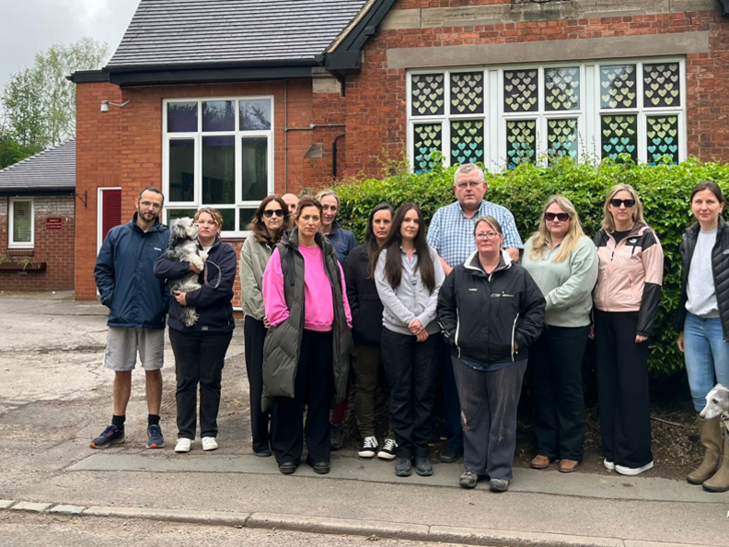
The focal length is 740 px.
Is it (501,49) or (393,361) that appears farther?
(501,49)

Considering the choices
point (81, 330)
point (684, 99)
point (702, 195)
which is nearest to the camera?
point (702, 195)

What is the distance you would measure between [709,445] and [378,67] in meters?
8.16

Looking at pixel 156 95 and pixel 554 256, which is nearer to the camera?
pixel 554 256

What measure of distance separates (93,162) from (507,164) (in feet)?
33.9

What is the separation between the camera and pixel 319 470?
5.47m

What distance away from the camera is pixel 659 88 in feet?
35.7

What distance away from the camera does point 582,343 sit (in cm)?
538

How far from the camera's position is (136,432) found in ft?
22.0

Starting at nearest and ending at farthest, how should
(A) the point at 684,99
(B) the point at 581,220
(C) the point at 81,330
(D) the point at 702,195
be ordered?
(D) the point at 702,195, (B) the point at 581,220, (A) the point at 684,99, (C) the point at 81,330

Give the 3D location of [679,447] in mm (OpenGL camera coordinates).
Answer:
(2484, -1368, -5729)

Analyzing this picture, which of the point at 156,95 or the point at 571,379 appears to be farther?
the point at 156,95

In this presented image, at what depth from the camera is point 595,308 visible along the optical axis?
5.44 metres

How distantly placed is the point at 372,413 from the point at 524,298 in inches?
66.5

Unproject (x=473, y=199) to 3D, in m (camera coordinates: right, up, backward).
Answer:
(0.84, 0.57, -5.66)

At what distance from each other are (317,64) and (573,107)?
15.3 ft

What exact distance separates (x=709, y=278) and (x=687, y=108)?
658 cm

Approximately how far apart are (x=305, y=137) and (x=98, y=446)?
347 inches

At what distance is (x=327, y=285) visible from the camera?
18.2 ft

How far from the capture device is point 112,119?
17.1m

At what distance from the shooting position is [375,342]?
580cm

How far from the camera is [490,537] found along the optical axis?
4.21 metres

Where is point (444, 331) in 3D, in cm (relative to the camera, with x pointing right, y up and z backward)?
(57, -41, -525)
